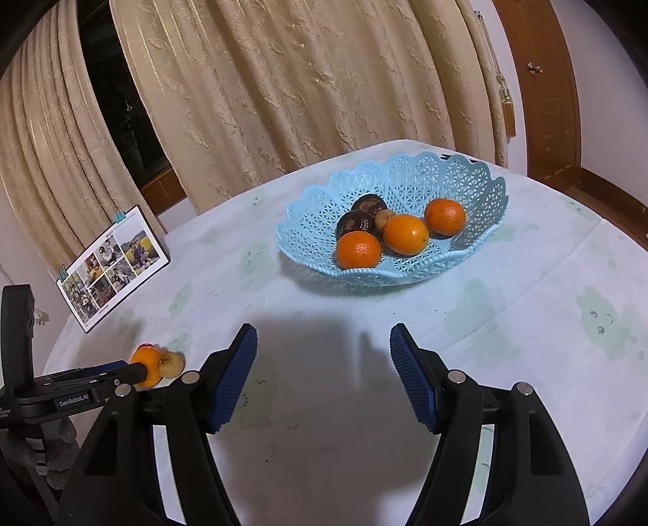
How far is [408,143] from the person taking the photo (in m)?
0.506

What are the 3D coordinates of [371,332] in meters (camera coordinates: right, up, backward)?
(0.036, -0.048, -0.172)

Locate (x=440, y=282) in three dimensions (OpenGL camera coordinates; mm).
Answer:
(95, -14, -183)

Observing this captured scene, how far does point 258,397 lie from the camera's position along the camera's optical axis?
158mm

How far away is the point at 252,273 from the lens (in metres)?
0.293

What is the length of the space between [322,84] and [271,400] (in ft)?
2.388

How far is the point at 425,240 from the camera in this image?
19.6cm

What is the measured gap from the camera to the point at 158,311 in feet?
1.010

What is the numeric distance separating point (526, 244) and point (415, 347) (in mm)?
177

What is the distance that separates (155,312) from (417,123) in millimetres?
891

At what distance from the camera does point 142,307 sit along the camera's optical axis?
33.9cm

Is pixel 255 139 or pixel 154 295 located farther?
pixel 255 139

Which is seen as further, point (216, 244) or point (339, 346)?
point (216, 244)

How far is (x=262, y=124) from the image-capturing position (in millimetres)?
678

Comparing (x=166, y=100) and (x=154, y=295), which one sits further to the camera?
(x=166, y=100)

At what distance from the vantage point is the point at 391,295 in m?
0.192

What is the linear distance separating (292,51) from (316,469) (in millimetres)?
864

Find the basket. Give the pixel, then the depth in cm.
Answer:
[308,211], 27.4 cm
